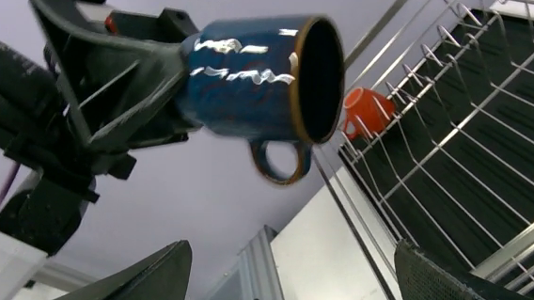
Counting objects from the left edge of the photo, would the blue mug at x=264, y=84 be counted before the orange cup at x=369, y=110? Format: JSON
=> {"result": "yes"}
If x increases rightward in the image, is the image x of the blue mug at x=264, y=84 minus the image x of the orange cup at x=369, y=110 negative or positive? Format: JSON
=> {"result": "negative"}
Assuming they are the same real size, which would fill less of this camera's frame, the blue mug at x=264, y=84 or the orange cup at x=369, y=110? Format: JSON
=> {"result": "the orange cup"}
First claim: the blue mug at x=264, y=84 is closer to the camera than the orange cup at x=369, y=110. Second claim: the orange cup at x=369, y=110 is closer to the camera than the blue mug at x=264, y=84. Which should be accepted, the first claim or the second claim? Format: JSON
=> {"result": "the first claim"}
